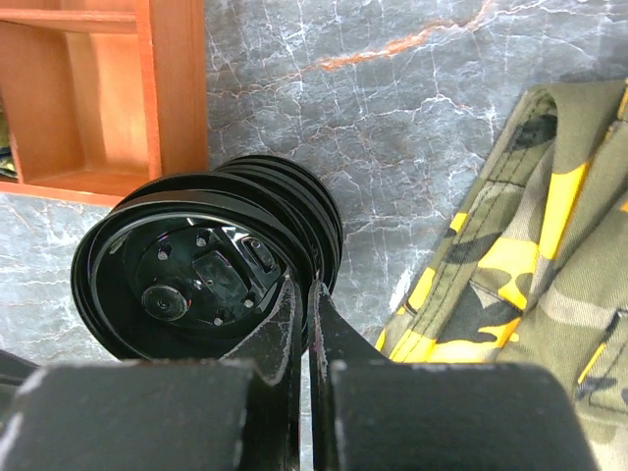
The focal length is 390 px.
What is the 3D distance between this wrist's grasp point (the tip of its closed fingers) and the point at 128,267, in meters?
0.072

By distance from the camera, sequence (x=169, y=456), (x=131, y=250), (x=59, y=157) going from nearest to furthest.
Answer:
(x=169, y=456), (x=131, y=250), (x=59, y=157)

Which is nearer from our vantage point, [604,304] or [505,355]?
[604,304]

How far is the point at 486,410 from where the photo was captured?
3.2 centimetres

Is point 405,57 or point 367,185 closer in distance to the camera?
point 405,57

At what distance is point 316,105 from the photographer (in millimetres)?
205

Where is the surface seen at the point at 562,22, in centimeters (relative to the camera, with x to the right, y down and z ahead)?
(11.1, -9.5, 16.8)

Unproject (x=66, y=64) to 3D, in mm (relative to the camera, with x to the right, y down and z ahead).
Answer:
(-146, -102, 225)

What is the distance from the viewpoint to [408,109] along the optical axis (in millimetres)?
195

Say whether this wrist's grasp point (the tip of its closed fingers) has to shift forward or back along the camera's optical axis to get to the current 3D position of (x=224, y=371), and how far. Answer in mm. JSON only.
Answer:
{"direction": "back", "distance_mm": 115}

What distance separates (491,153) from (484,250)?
0.051m

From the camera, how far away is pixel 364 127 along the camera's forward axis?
0.203 m

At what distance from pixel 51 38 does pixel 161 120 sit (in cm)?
10.1

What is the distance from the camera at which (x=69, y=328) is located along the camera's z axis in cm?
30.9

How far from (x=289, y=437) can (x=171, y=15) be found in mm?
188

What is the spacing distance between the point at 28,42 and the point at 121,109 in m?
0.052

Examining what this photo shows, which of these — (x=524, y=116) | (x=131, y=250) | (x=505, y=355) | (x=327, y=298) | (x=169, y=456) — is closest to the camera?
(x=169, y=456)

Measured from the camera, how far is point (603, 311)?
0.168 metres

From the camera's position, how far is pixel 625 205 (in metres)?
0.154

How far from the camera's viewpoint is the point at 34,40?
20.5 cm

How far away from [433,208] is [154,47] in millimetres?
157

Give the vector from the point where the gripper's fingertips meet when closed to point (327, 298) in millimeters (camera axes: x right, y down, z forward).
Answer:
(7, -1, -26)

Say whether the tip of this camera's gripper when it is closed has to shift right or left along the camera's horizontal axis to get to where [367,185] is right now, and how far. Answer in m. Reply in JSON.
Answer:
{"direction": "right", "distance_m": 0.033}

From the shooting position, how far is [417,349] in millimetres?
228

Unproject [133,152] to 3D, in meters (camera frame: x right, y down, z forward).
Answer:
(-0.111, -0.052, 0.237)

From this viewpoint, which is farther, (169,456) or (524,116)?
(524,116)

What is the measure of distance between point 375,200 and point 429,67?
72 millimetres
